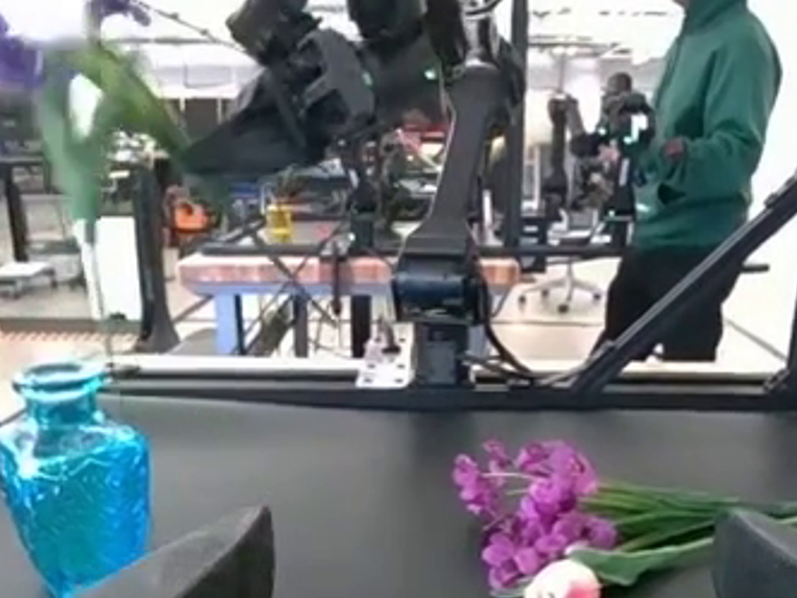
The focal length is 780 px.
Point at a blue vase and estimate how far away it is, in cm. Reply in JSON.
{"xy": [73, 457], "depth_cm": 40.6}
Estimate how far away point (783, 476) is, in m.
0.610
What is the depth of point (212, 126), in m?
0.498
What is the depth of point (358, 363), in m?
0.836
